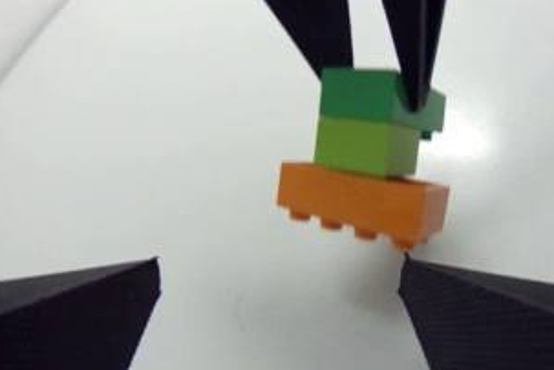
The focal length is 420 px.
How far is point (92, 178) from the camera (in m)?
0.334
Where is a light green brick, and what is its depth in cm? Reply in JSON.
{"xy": [364, 143], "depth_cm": 14.7}
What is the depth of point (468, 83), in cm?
26.1
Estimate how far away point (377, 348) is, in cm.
18.8
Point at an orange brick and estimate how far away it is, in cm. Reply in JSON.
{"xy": [364, 206], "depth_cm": 14.6}
